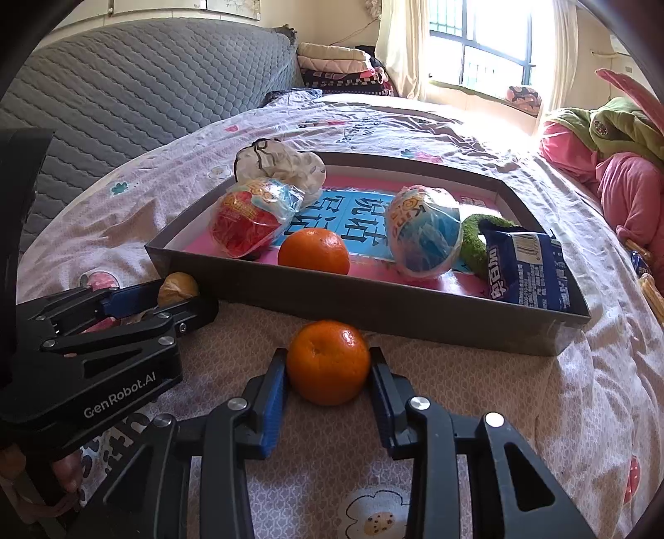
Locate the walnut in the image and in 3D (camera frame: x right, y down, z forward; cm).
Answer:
(177,287), at (-8.9, -0.1, 13.1)

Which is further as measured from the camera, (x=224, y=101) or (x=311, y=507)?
(x=224, y=101)

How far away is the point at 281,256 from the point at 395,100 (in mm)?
1470

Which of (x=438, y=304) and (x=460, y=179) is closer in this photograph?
(x=438, y=304)

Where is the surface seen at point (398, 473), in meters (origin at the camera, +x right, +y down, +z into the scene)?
(0.030, 0.080, 0.087)

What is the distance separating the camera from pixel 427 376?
115 mm

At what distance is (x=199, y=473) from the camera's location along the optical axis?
0.08m

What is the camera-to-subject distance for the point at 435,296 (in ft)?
0.36

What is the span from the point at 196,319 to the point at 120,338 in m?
0.05

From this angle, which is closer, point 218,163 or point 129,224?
point 129,224

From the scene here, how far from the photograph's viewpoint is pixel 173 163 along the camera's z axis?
374 mm

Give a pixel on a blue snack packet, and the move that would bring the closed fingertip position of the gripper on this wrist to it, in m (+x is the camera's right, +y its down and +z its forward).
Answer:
[527,265], offset (0.111, -0.050, -0.017)

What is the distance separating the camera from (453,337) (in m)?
0.12

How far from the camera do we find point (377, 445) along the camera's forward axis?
9.6 centimetres

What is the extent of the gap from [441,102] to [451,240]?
280.9 centimetres

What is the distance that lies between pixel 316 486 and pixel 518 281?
14.3 cm

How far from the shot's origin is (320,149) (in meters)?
0.39

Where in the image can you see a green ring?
(473, 245)

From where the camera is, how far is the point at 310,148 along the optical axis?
1.280ft

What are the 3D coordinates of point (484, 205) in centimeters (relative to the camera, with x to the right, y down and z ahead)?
(17.8, -9.8, 24.2)
